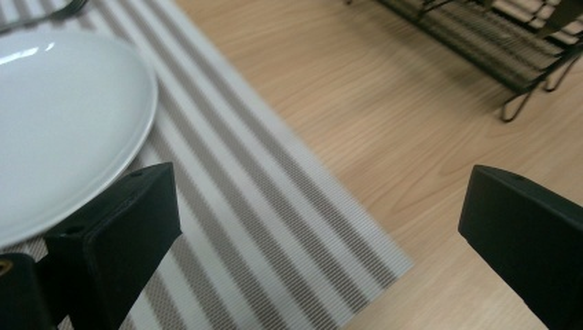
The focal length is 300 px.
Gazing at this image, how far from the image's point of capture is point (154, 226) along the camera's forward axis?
0.07m

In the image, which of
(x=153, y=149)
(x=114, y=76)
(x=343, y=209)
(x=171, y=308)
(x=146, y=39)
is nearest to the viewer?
(x=171, y=308)

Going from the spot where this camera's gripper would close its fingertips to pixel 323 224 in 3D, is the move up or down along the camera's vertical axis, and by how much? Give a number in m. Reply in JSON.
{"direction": "down", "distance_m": 0.032}

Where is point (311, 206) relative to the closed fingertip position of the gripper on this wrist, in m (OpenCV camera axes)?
(0.004, 0.021, 0.089)

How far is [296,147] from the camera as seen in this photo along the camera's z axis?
0.23 metres

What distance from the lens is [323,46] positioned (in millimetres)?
289

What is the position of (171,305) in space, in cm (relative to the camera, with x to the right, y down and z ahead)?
(-6.9, 8.1, 17.0)

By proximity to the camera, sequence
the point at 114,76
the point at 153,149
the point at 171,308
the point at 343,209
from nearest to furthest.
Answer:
the point at 171,308 → the point at 343,209 → the point at 153,149 → the point at 114,76

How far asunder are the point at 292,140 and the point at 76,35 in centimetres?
21.9

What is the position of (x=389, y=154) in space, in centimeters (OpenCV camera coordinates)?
(7.4, -0.8, 22.6)

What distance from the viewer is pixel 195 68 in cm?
27.0

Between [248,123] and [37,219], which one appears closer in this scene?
[37,219]

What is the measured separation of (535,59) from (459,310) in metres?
0.24

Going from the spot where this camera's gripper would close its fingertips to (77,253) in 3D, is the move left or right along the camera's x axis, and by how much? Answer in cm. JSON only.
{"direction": "left", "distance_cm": 4.9}

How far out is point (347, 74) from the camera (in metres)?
0.27

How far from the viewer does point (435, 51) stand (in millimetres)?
287

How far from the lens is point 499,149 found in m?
0.23

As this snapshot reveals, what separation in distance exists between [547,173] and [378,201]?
132 millimetres

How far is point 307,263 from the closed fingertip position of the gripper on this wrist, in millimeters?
88

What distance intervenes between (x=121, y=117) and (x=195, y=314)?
0.512 ft

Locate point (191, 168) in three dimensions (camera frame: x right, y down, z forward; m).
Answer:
(-0.072, 0.002, 0.216)

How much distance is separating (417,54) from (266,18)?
0.16 metres

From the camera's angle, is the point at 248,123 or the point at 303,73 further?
the point at 303,73

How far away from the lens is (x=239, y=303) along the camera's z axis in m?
0.17

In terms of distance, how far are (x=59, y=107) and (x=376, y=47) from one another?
28.2 cm

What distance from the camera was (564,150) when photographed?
23.0 centimetres

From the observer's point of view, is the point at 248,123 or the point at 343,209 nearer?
the point at 343,209
